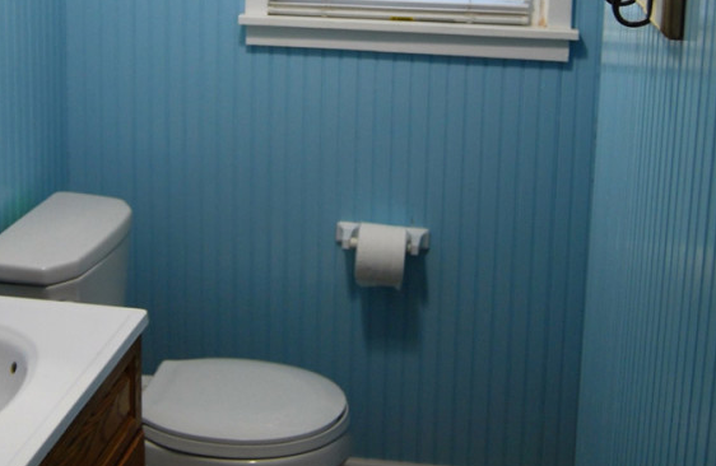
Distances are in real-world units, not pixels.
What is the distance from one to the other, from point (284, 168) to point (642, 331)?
1.38 metres

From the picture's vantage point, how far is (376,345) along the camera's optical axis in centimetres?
302

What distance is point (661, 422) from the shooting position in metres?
1.51

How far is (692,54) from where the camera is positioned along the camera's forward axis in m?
1.37

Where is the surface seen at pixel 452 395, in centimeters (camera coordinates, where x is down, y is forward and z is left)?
(40, 304, -23)

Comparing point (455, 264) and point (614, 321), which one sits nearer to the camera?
point (614, 321)

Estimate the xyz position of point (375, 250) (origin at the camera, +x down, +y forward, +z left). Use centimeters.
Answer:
(4, 283, -4)

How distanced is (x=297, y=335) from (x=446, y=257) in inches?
16.4

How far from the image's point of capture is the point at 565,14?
275 centimetres

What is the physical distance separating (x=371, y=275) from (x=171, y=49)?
70 cm

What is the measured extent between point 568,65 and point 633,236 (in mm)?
1037

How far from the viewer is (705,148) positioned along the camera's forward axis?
1311 millimetres

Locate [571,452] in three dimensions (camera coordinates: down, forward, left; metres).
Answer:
(0.54, 3.06, -0.52)

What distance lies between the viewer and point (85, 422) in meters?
1.77

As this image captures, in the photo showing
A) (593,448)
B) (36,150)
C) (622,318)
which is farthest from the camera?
(36,150)

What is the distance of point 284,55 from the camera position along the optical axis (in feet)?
9.32

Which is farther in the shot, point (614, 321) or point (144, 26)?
point (144, 26)

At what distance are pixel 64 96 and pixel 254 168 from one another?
0.48 meters

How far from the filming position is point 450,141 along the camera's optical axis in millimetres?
2866

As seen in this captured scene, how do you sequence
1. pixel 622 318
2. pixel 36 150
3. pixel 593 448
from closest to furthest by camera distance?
pixel 622 318 < pixel 593 448 < pixel 36 150

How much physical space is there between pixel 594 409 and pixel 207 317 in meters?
1.09

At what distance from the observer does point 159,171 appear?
9.65 feet

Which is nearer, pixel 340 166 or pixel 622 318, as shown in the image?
pixel 622 318
